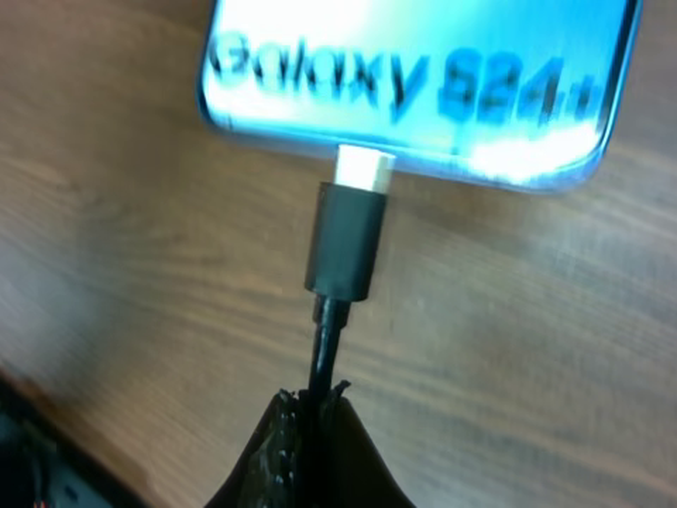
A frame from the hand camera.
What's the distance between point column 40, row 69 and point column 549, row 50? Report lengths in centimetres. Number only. 51.2
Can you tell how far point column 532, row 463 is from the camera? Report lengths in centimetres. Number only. 26.6
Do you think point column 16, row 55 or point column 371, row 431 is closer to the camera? point column 371, row 431
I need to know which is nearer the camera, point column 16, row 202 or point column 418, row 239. point column 418, row 239
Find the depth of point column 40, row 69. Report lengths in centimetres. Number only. 43.7
